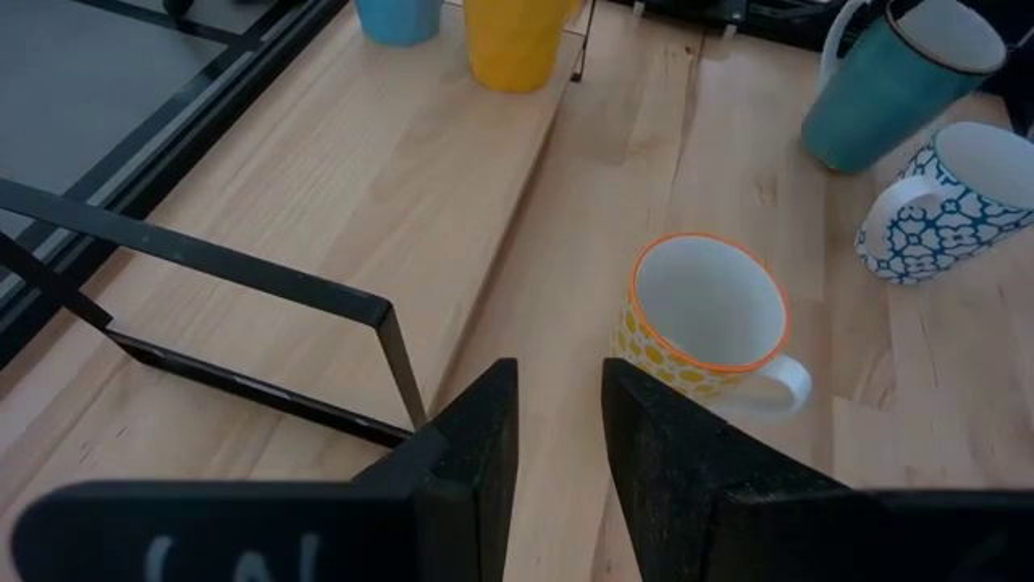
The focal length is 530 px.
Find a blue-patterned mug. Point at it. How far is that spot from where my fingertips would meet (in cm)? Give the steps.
Where the fingertips would meet: at (568, 388), depth: about 11.0 cm
Blue-patterned mug: at (955, 204), depth: about 34.6 cm
Ahead = object depth - fingertip depth = 34.6 - 11.0 = 23.6 cm
Right of the fingertips: about 28.1 cm
Down from the fingertips: about -8.1 cm
Total distance = sqrt(ahead^2 + right^2 + down^2) = sqrt(23.6^2 + 28.1^2 + (-8.1)^2) = 37.6 cm
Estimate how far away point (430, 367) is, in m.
0.305
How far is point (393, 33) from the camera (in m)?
0.459
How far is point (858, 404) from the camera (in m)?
0.364
